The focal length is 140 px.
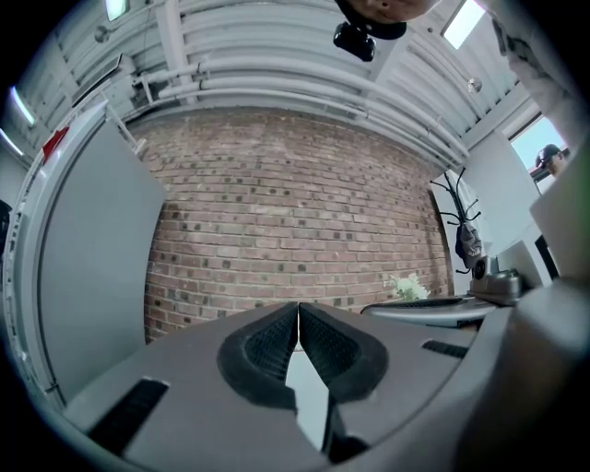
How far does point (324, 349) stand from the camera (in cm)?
7.0

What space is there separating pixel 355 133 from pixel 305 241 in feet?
3.96

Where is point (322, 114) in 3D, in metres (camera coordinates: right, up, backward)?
(0.254, 1.184, -1.104)

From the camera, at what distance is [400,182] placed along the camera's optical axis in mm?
1009

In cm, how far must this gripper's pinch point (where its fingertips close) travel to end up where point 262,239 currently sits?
58.0

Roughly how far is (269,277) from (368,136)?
5.041 feet

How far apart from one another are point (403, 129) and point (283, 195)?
1.72 metres

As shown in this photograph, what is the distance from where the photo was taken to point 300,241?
692mm

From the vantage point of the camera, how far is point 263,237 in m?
0.67

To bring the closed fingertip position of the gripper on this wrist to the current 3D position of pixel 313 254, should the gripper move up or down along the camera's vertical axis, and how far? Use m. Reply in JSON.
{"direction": "down", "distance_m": 0.047}

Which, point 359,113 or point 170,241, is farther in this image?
point 359,113

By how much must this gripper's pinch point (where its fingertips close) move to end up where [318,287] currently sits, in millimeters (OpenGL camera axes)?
(99, -200, -533)

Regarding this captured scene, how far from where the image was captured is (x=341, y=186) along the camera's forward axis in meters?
0.85

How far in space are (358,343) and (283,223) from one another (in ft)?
2.20

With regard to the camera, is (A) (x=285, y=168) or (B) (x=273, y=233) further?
(A) (x=285, y=168)

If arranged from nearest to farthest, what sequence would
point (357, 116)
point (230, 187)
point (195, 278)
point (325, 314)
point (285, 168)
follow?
point (325, 314) → point (195, 278) → point (230, 187) → point (285, 168) → point (357, 116)

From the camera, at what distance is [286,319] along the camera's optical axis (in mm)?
85

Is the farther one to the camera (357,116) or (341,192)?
(357,116)

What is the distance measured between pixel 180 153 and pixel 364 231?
133.7 cm

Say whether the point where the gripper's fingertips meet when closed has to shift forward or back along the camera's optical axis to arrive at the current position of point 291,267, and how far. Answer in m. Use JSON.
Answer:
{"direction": "forward", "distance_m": 0.539}

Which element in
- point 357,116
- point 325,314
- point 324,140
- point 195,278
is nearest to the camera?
point 325,314

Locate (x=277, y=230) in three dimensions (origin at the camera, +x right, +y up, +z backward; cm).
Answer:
(-9.6, 2.0, -68.7)

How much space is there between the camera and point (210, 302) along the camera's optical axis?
21.05 inches

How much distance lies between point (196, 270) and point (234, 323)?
2.187ft

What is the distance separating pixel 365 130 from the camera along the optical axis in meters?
1.17

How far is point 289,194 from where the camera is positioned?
75.9 centimetres

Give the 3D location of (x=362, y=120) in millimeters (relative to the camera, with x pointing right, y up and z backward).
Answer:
(723, 1250, -1173)
